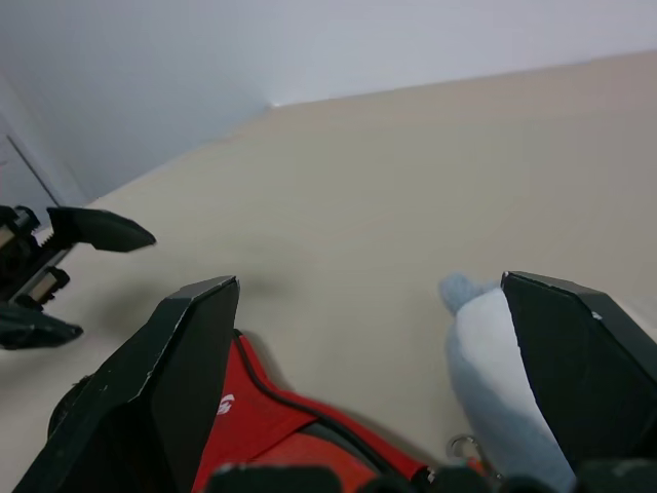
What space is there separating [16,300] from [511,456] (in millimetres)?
275

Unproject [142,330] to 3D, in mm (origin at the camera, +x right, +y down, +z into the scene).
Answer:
(-31, 14, 69)

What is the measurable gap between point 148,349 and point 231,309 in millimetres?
34

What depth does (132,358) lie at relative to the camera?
63 millimetres

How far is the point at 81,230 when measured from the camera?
0.873ft

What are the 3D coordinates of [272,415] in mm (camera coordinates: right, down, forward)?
(-24, 78, 190)

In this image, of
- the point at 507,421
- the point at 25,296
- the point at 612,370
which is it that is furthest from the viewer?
the point at 25,296

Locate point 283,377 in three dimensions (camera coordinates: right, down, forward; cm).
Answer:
(-2.2, 7.3, 22.8)

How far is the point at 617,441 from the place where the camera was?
6.4cm

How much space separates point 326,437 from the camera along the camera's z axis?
0.173m

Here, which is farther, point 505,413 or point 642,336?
point 505,413

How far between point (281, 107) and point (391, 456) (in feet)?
2.695

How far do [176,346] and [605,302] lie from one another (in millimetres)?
75

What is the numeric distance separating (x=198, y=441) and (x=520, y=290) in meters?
0.075

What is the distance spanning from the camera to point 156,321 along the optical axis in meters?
0.071

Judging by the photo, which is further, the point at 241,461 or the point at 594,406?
the point at 241,461

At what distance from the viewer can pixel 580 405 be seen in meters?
0.072

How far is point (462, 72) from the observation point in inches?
24.72

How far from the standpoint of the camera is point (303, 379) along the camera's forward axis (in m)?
0.224

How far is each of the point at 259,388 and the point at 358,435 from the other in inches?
2.38

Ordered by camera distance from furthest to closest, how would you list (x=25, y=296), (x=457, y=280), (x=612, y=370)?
(x=25, y=296), (x=457, y=280), (x=612, y=370)

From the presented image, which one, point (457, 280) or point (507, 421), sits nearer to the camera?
point (507, 421)

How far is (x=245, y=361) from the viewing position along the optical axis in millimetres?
224
